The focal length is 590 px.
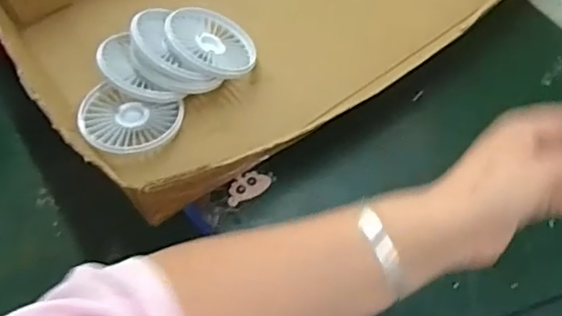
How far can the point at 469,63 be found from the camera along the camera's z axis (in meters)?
0.570

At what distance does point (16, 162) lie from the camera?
4.499 ft

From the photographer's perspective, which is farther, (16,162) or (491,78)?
(16,162)

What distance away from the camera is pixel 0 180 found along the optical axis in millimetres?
1366

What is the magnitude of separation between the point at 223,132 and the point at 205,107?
0.031m

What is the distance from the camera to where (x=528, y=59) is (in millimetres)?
569

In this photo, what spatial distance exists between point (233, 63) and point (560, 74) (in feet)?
1.061

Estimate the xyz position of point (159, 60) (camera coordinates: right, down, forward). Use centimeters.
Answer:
(-10.4, -8.5, 51.7)

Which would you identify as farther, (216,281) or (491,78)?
(491,78)

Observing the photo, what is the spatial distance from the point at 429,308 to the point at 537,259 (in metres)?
0.098

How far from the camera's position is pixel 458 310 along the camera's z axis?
1.493 feet

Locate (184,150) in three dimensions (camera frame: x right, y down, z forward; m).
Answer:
(-0.084, -0.008, 0.536)

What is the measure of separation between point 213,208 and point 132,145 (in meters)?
0.091

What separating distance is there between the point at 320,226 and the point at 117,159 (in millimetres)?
216

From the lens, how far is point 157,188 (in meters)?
0.459

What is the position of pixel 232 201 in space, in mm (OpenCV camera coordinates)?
(-40, 35, 511)

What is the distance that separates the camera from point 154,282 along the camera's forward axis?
13.94 inches

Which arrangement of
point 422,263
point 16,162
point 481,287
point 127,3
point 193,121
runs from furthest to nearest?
point 16,162, point 127,3, point 193,121, point 481,287, point 422,263

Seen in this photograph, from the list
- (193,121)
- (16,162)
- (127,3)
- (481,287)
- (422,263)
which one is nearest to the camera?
(422,263)

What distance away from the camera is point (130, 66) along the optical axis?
53.6 centimetres

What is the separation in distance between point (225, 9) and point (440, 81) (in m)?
0.241

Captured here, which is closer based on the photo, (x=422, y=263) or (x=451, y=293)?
(x=422, y=263)

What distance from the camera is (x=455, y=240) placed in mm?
362
